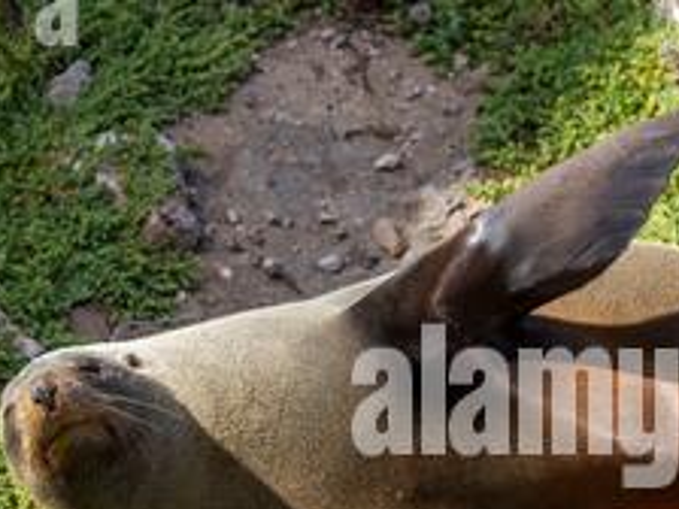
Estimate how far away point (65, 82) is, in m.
6.93
